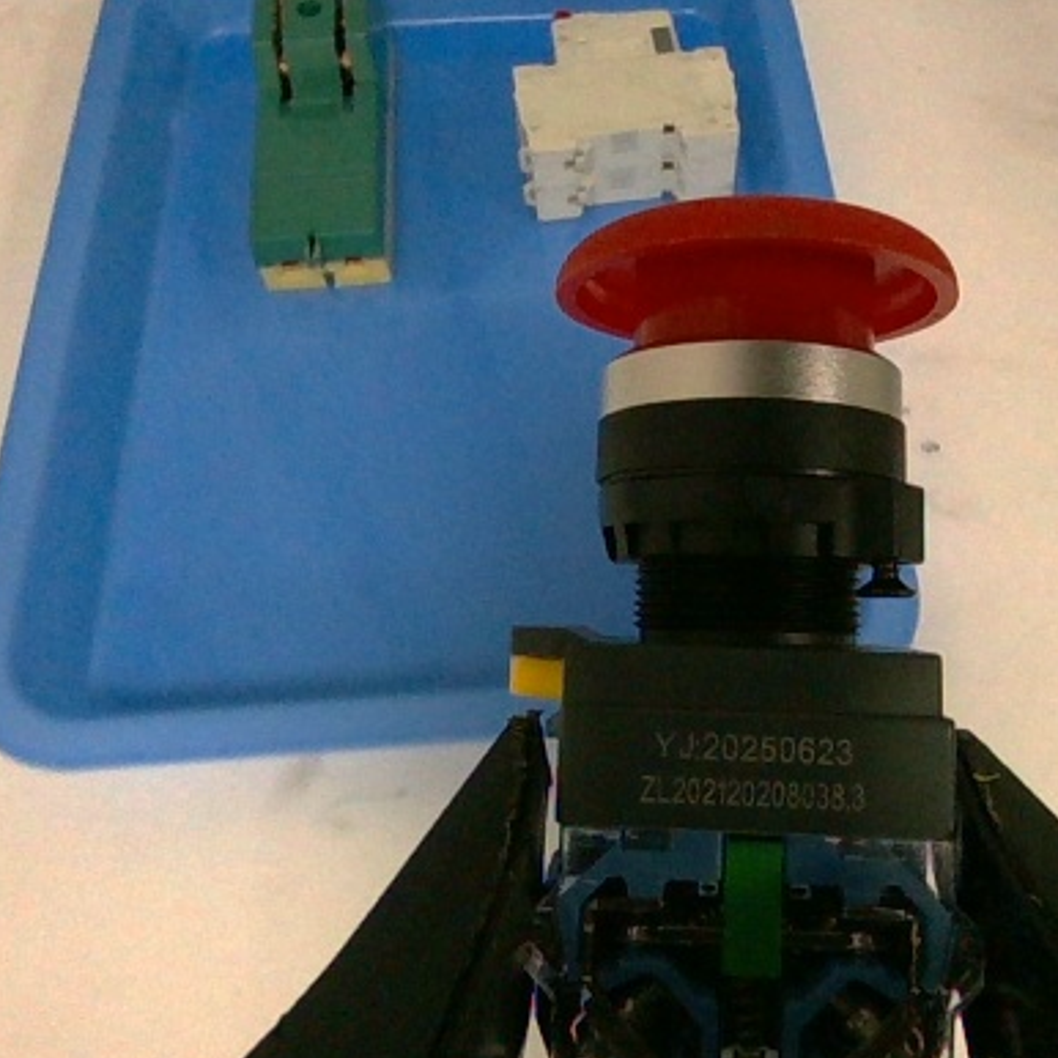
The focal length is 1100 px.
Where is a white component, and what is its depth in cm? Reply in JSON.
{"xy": [631, 116], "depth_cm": 37.1}
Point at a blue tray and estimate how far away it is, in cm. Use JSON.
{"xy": [283, 513], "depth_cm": 34.2}
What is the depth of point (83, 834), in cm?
29.7
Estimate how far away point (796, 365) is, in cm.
8.6
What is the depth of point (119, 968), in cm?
28.1
